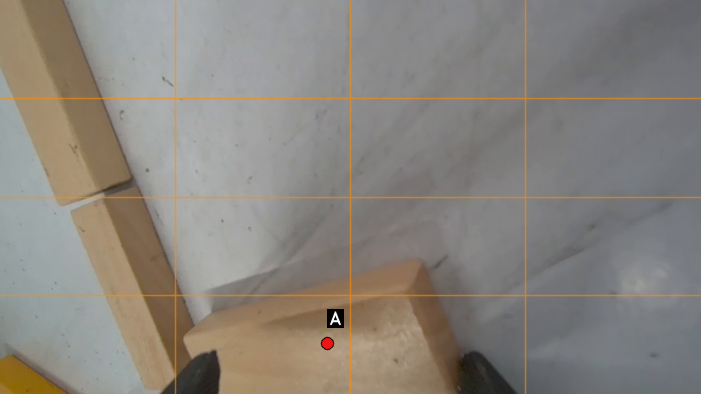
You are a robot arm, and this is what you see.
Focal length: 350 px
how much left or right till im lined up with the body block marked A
0.4 cm left
